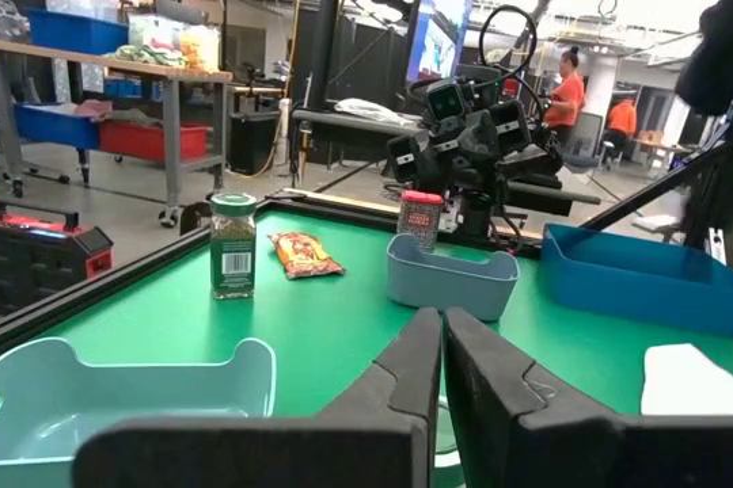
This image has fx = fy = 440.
Question: Suppose a toy car drives from the jar at column 232, row 205 straight to the photo's right side. Does it have to cross the middle of the photo?
Answer: Yes

Question: Would cropping away the left half of this picture keep the white cloth at column 691, row 388 in view?
Answer: Yes

